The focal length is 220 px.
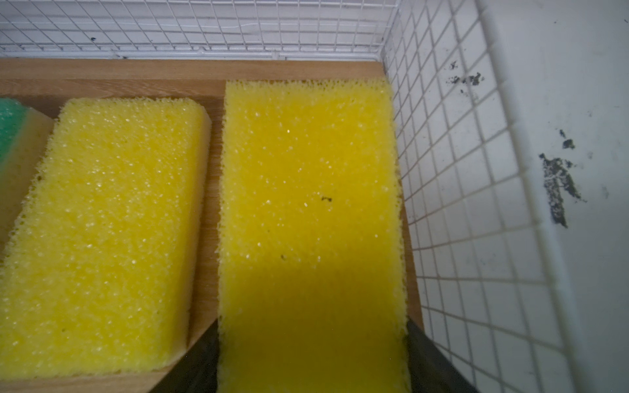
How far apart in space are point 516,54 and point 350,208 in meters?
0.211

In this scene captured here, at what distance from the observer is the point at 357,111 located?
3.33 inches

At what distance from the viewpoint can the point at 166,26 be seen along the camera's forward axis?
147 millimetres

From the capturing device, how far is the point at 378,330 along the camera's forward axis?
7.5 cm

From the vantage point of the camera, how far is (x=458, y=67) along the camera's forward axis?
0.083m

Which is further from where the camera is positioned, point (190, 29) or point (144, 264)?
point (190, 29)

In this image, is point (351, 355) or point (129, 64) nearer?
point (351, 355)

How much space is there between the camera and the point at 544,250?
0.054 m

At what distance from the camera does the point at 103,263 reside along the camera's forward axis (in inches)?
3.56

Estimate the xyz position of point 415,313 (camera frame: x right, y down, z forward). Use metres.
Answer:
(0.050, 0.056, 0.109)

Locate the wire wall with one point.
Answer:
(442,170)

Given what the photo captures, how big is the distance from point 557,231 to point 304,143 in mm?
171

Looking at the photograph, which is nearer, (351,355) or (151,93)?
(351,355)

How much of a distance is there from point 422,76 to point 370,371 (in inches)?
4.73

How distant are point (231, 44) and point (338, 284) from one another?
17.1cm

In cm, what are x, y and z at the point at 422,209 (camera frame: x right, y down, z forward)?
(5.4, 0.7, 10.9)

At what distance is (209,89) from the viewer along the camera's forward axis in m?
0.143

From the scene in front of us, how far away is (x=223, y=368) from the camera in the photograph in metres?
0.074
